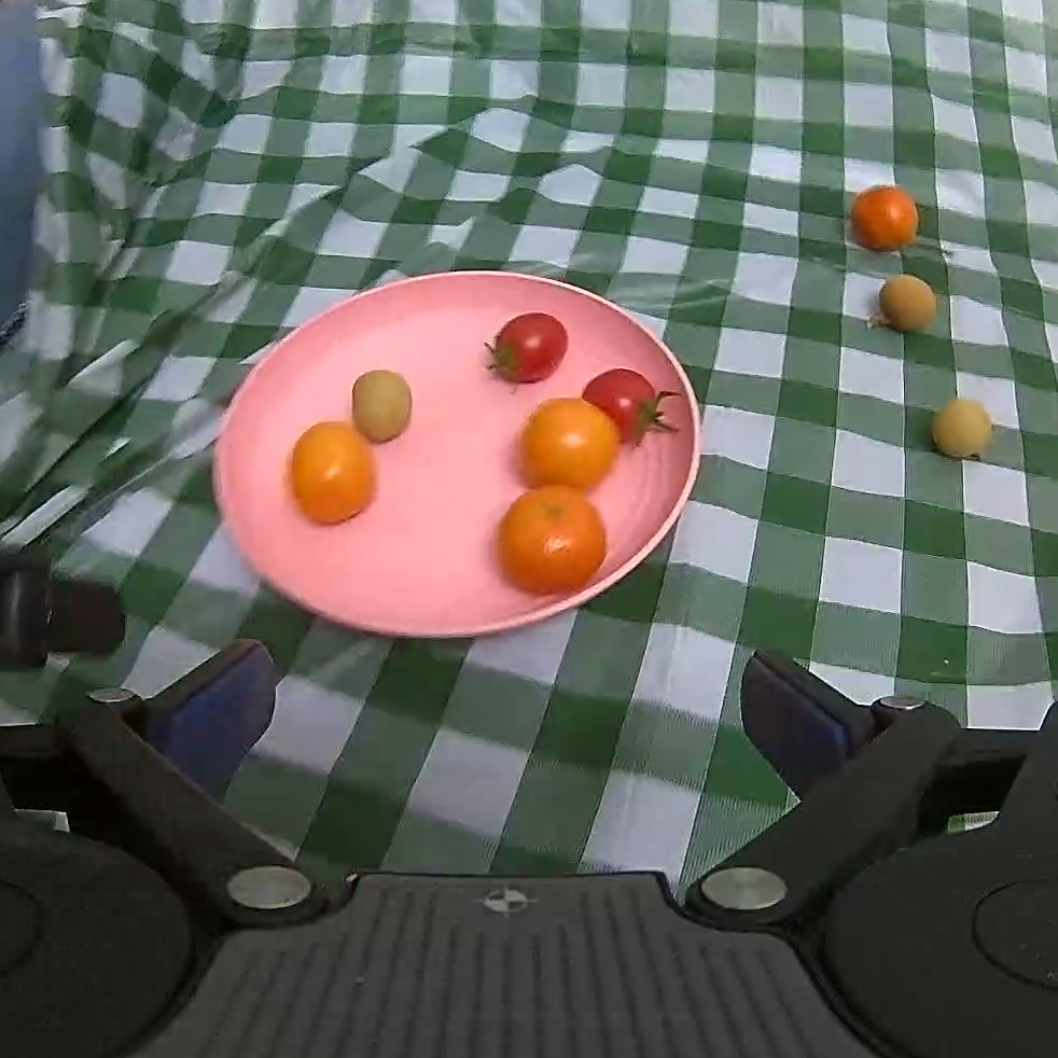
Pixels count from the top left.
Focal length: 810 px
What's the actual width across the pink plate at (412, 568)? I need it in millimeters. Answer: 196 mm
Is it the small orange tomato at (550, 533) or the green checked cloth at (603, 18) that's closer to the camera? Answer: the small orange tomato
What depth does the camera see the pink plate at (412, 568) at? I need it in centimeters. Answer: 30.5 cm
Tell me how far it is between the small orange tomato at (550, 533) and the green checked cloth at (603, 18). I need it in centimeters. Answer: 40.2 cm
